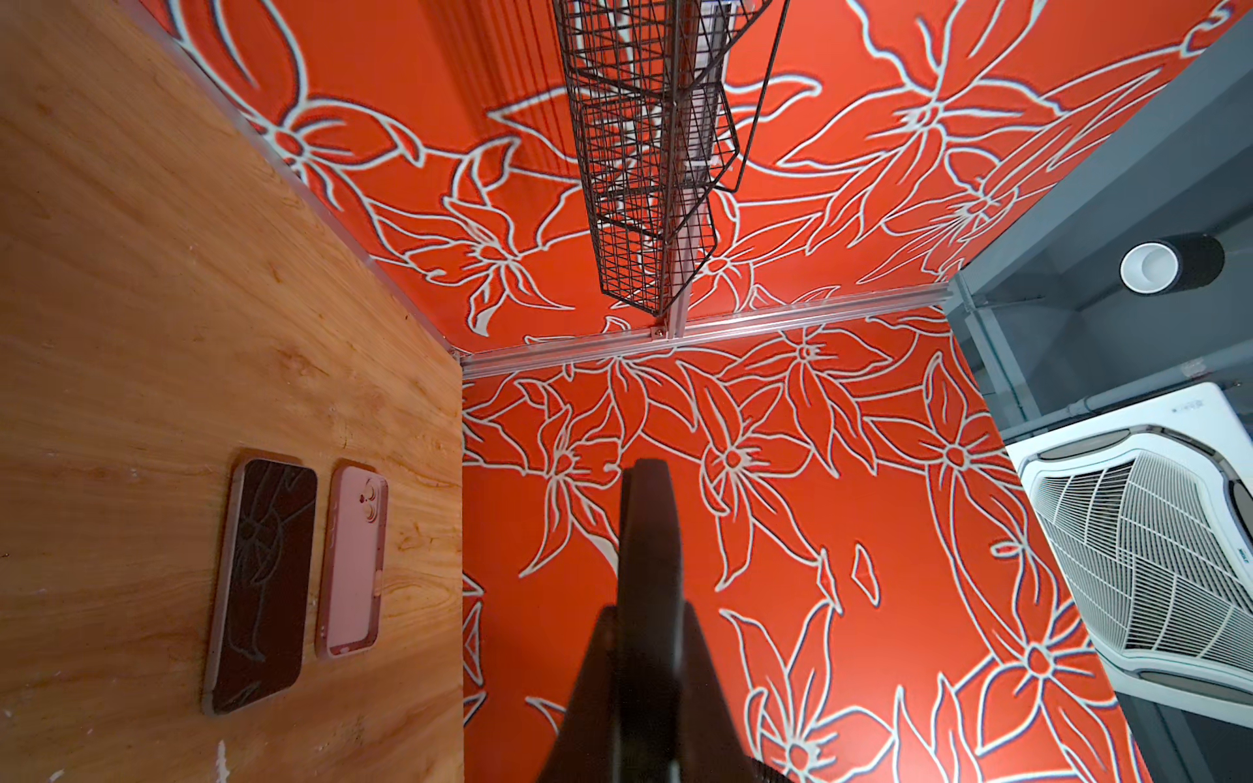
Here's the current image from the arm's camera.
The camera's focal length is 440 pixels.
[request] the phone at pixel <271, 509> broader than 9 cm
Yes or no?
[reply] No.
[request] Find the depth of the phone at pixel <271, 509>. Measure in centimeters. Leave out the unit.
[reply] 31.8
